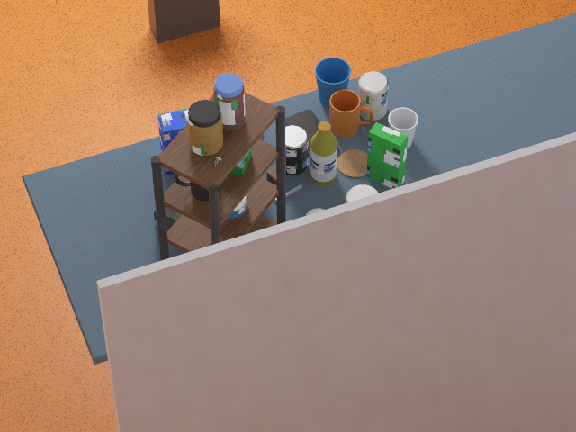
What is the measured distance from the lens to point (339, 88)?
4541 mm

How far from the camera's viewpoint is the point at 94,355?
13.637 feet

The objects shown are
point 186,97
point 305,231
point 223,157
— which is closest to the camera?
point 305,231

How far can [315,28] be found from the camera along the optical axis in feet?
19.189

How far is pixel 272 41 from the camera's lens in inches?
228.85

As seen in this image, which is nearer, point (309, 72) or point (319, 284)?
point (319, 284)

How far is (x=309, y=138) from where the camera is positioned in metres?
4.541

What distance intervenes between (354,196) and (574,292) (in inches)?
22.01

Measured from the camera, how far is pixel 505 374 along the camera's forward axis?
442.8cm

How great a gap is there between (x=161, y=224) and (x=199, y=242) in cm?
10.3

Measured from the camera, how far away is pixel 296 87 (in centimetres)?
569.2

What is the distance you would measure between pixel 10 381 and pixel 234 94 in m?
1.481

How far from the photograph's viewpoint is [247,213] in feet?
13.820

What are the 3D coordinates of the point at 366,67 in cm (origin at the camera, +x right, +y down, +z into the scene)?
(24.8, -46.6, 574.3)

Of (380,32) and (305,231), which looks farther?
(380,32)

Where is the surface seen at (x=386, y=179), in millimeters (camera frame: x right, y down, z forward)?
(239, -89, 4437)

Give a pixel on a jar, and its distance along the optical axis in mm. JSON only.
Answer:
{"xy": [230, 101], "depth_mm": 3916}

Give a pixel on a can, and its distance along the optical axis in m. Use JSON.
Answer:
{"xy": [295, 150], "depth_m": 4.399}

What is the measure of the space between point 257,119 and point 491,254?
1.943ft
